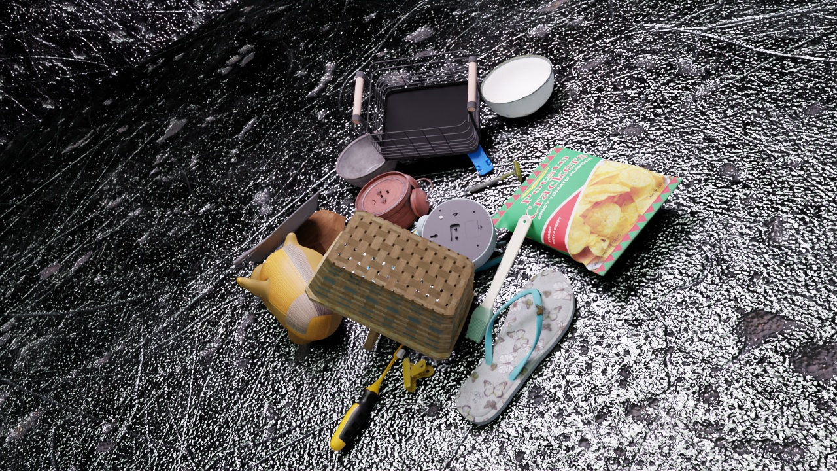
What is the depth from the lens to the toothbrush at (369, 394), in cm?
94.1
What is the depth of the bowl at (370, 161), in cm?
131.2
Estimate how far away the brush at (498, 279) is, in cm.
94.5
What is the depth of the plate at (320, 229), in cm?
127.9
